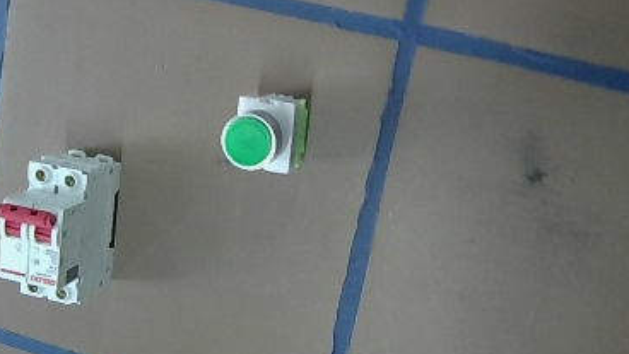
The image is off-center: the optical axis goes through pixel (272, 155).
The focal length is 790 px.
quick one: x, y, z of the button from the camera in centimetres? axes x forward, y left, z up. (37.7, 0.7, 1.0)
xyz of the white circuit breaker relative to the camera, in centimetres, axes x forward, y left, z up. (41.1, 10.9, -3.7)
